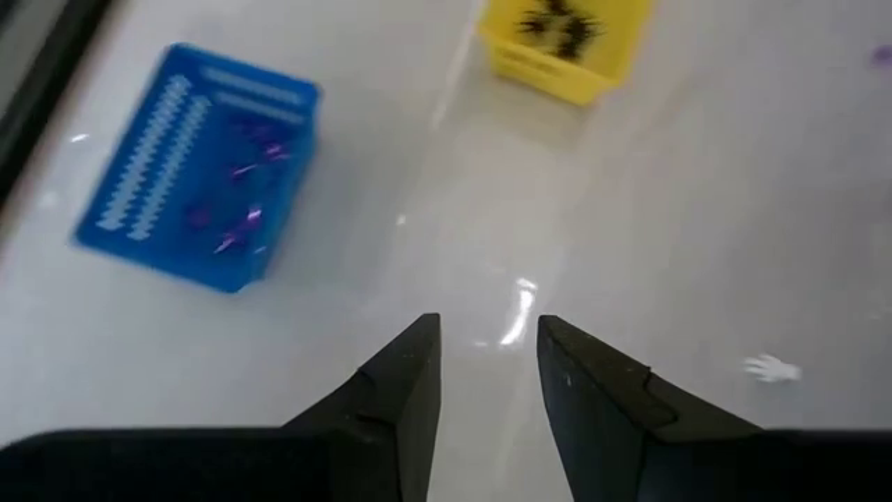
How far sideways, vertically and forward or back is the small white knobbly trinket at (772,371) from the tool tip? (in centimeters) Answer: 23.3 cm right, 14.2 cm down, 19.3 cm forward.
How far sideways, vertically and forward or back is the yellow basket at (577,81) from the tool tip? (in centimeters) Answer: 8.5 cm right, 6.3 cm up, 26.7 cm forward.
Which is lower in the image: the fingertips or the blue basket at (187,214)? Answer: The fingertips.
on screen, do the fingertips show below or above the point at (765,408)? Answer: Above.
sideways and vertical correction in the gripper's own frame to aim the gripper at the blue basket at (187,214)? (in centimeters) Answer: 21.1 cm left, 3.1 cm down.
